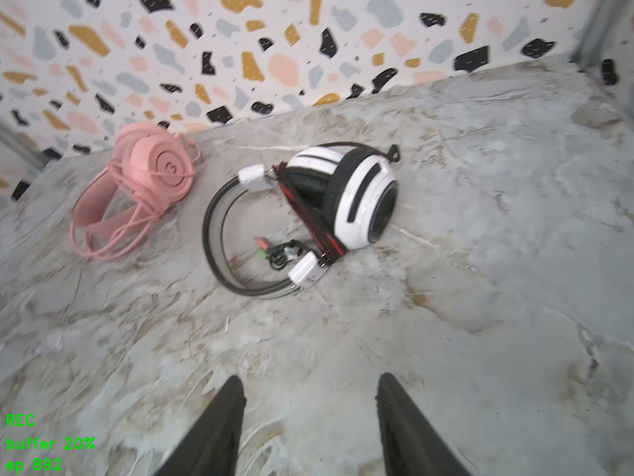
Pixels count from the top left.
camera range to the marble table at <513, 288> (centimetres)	26
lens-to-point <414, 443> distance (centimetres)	7
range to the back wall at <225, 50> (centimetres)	48
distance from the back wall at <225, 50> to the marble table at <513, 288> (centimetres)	56
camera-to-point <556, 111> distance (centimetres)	37
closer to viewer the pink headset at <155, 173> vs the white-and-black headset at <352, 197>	white-and-black headset
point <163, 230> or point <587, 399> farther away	point <163, 230>
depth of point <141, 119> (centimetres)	60
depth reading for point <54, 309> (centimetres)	39
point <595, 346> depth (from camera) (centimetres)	22
